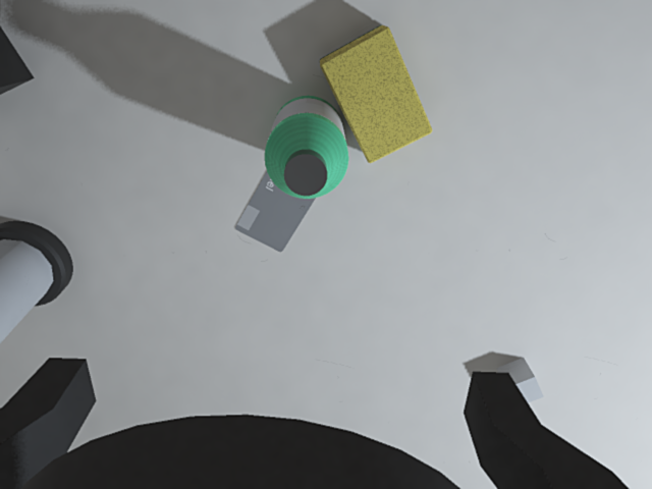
Roughly how far is the cube located at column 523, row 379 from the bottle located at column 307, row 148 in the actual scene? Measure in inches. Number only.
15.0
When you look at this photo, can you tell me which of the two, the bottle located at column 307, row 148 or the spot at pixel column 255, row 311, is positioned farther away from the camera that took it?
spot at pixel column 255, row 311
I want to know how far the card located at column 272, row 215 is from the camera. Measure in inches. Number only.
19.2
Camera distance of the sponge located at column 376, row 94? Measure in inches. Number only.
16.1
Tell me the distance between the camera and the cube located at column 523, row 379. Measure in inches. Number only.
21.6
How far are the sponge located at column 376, row 94 and the card located at column 272, row 215 from each other? Measure in inches. Number only.
6.2
Compute the norm of the vector from the spot at pixel column 83, row 245 to the spot at pixel column 517, row 195. Measure in inches. Number only.
17.3
I want to know how far the spot at pixel column 328, row 314 is from the camera. Measure in inches. Number only.
21.4
